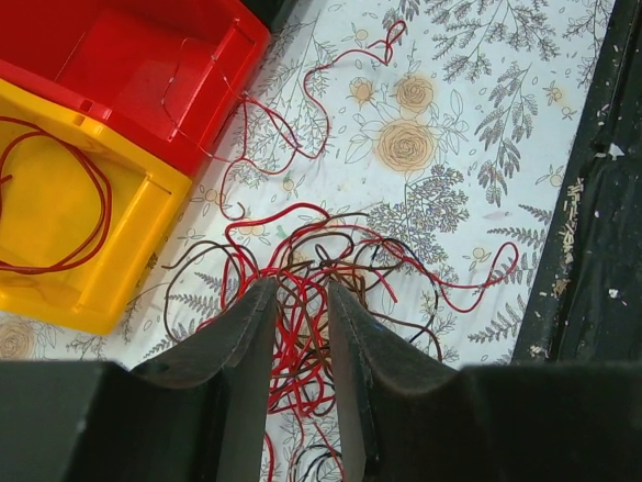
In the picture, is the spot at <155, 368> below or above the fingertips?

The spot at <155, 368> appears below the fingertips in the picture.

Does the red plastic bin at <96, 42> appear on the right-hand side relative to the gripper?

no

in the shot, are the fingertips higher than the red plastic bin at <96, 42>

No.

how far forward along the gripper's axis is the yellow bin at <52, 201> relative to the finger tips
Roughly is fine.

154 mm more.

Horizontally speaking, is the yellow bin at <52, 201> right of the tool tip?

no

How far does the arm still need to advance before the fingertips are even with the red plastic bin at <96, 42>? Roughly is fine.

Close to 276 mm.

